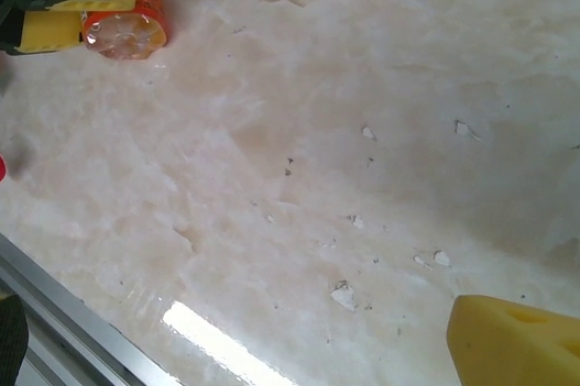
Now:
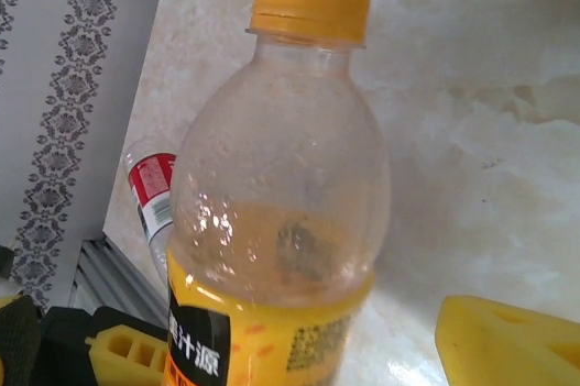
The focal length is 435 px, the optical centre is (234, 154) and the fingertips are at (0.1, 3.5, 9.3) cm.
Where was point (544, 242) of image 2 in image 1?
[260, 80]
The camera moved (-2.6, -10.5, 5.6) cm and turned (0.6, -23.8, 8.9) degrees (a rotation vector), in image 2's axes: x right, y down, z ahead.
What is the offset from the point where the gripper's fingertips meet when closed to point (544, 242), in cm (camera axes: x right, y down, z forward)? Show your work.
In image 1: (260, 80)
Lens distortion: small
With the camera's turn undone = (260, 80) rotated by (-0.6, 23.8, -8.9) degrees = (443, 58)
Disparity in y = 58 - 242 = -184 px
Pixels from centre = 58 - 154 = -96 px
Depth = (focal length * move down - pixels from centre * move ahead) / disparity = (435 * (-10.5) - (-96) * 5.6) / (-184) = (-4567.5 - (-537.6)) / (-184) = -4029.9 / (-184) = 21.9 cm
Right of the camera ~ 15.8 cm
Down from the camera ~ 4.5 cm
From the fingertips = (right, down, depth) - fingertips = (15.8, 4.5, 21.9) - (0.1, 3.5, 9.3) = (15.7, 1.0, 12.6) cm
If I closed now, would that point be between the fingertips? no
